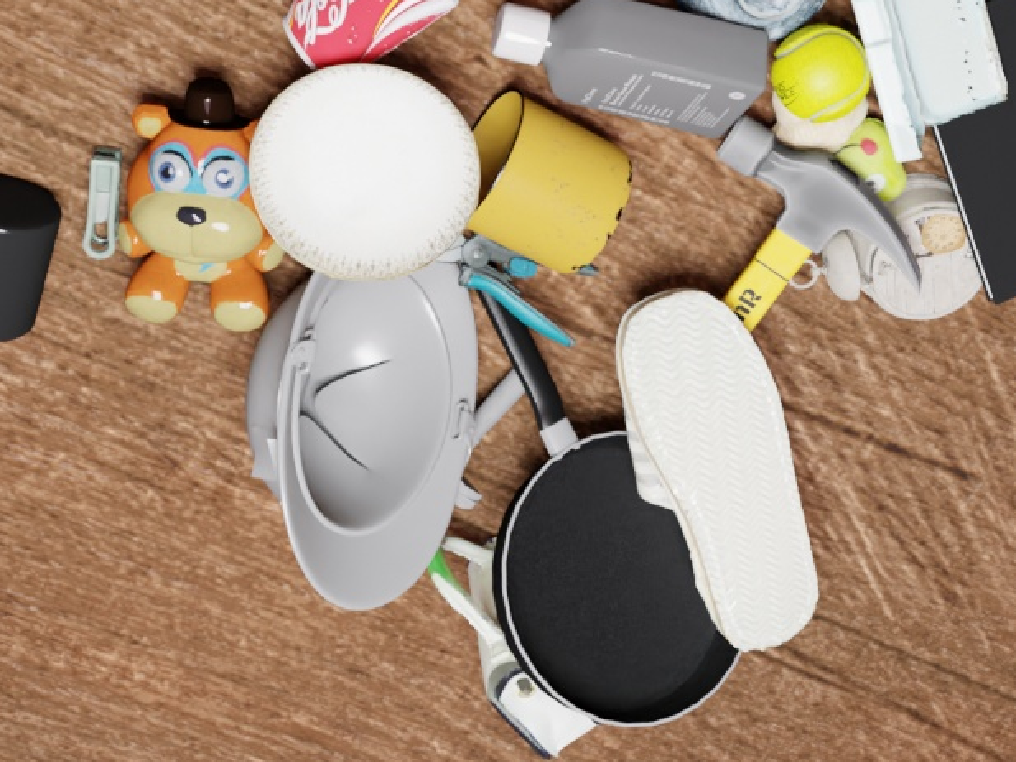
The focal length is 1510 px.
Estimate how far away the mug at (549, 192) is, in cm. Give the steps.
Endpoints: (473, 126), (626, 204)
Physical size ≈ 11.7 cm
Size in the image = sqrt((626 - 473)^2 + (204 - 126)^2) = 172 px
Depth = focal length * physical size / size in the image = 1510 * 11.7 / 172 = 102.7 cm
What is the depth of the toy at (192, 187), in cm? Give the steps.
Endpoints: (197, 77), (173, 319)
Physical size ≈ 16.3 cm
Size in the image = sqrt((197 - 173)^2 + (319 - 77)^2) = 243 px
Depth = focal length * physical size / size in the image = 1510 * 16.3 / 243 = 101.3 cm
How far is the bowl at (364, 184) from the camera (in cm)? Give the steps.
Endpoints: (249, 171), (480, 171)
Physical size ≈ 15.0 cm
Size in the image = 480 - 249 = 231 px
Depth = focal length * physical size / size in the image = 1510 * 15.0 / 231 = 98.1 cm
